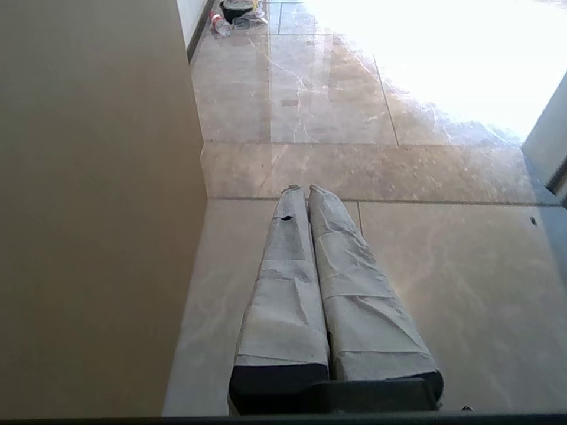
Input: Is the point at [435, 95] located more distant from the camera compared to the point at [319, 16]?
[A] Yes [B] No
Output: B
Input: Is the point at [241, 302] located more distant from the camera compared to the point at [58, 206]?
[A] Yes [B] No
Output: A
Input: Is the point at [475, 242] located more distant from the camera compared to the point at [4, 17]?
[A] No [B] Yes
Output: B
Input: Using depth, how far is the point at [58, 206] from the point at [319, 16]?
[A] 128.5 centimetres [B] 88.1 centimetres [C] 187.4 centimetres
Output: C
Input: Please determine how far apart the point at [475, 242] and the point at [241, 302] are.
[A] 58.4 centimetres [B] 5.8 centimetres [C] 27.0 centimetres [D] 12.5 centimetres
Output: A
